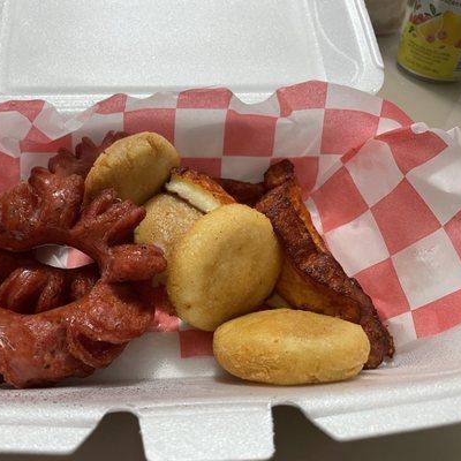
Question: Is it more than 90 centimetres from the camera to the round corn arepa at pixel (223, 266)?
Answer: no

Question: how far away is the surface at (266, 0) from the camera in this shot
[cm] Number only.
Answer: 55.3

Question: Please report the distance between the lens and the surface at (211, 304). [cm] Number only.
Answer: 37.8

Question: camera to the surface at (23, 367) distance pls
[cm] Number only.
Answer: 35.6

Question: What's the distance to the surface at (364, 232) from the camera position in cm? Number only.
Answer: 43.1

